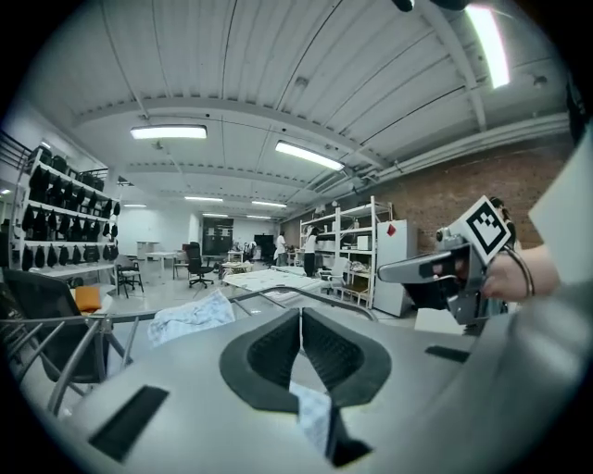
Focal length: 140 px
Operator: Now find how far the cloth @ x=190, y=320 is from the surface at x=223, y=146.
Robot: 298 cm.
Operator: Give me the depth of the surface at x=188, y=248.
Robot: 297 cm.
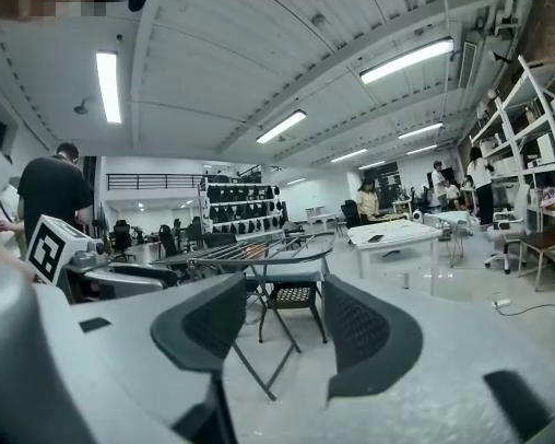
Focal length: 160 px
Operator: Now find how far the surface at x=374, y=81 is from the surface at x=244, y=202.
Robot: 360 cm.
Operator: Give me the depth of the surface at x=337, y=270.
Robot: 263 cm.
